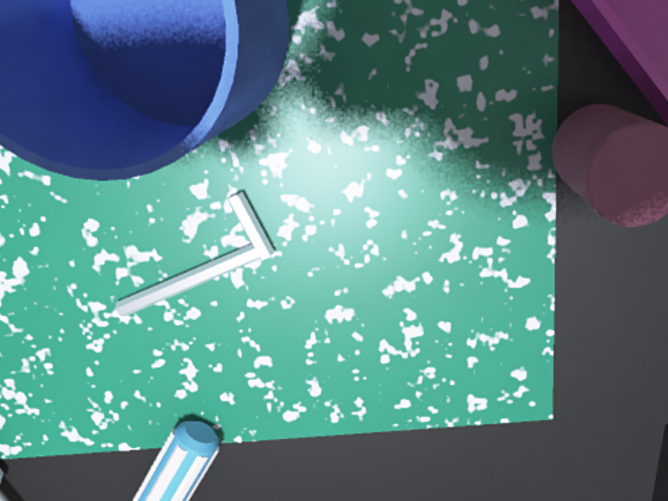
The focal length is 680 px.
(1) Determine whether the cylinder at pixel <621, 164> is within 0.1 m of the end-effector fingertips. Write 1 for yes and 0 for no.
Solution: 0
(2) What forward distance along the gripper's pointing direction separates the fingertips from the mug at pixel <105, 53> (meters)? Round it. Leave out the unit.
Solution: 0.18
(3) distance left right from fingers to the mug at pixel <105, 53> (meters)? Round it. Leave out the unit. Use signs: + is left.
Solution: 0.09
